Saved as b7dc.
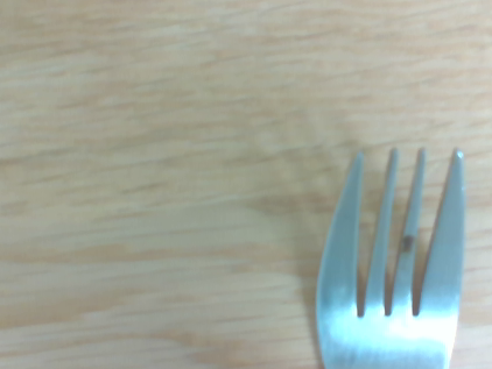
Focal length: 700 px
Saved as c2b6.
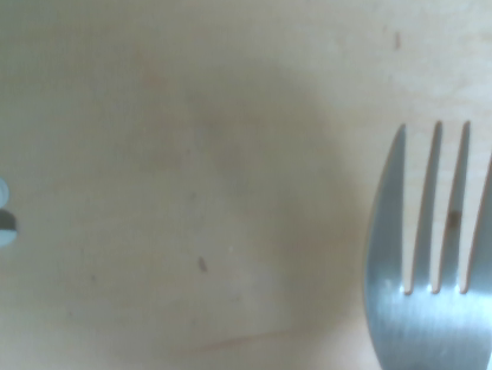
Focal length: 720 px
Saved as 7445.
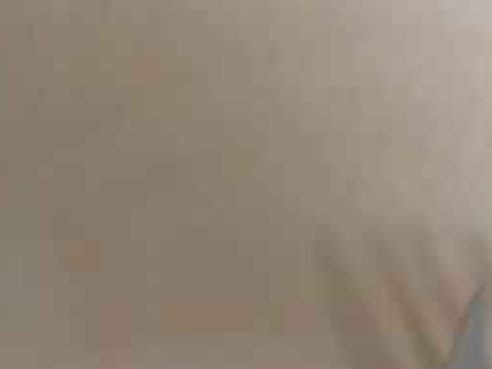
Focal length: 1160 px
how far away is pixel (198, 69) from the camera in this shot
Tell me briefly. Somewhere near 15 cm.
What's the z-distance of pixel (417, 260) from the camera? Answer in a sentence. It's about 15 cm away.
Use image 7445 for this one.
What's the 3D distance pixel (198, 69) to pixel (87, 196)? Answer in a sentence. My estimate is 2 cm.
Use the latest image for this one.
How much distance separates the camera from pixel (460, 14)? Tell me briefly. About 15 cm from the camera.
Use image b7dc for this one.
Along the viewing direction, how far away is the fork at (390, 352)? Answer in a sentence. The camera is 14 cm from the fork at (390, 352).
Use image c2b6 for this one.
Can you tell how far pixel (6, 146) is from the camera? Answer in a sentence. Pixel (6, 146) sits about 16 cm away.
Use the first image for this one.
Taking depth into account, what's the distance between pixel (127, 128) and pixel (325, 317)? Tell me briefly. Close to 6 cm.
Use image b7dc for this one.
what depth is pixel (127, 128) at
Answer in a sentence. Pixel (127, 128) sits about 15 cm away.
